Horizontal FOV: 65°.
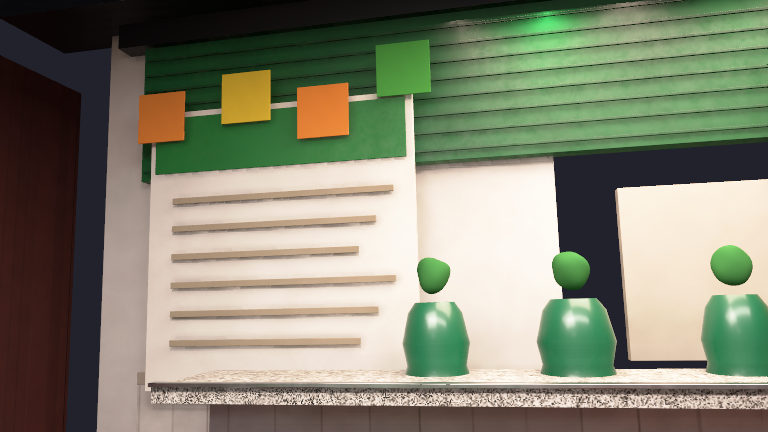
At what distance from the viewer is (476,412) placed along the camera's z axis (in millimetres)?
2071

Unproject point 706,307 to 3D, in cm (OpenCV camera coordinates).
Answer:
(110.6, 31.4, 207.1)

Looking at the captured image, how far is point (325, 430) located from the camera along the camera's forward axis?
2.17 m

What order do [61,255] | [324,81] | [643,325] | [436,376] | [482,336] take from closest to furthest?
[436,376] → [643,325] → [482,336] → [324,81] → [61,255]

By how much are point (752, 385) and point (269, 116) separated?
210.0 cm

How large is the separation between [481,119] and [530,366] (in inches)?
43.46

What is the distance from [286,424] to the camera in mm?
2202

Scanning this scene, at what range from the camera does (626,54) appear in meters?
2.62

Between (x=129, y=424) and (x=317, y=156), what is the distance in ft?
5.28

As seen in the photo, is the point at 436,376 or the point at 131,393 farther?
the point at 131,393

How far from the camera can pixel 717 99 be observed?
8.259 ft

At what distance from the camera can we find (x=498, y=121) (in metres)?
2.69

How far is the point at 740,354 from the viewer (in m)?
1.95

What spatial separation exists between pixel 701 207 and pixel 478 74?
1096 millimetres

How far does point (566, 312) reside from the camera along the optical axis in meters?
2.07

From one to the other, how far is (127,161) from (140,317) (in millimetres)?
809

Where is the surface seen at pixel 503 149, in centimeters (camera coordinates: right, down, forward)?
(52.9, -29.5, 267.3)

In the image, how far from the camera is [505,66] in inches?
107.11

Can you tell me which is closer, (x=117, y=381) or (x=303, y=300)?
(x=303, y=300)

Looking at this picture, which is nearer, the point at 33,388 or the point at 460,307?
the point at 460,307

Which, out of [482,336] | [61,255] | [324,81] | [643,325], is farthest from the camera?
[61,255]

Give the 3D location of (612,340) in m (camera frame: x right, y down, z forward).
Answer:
(0.778, 0.424, 2.056)

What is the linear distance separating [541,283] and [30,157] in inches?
140.73
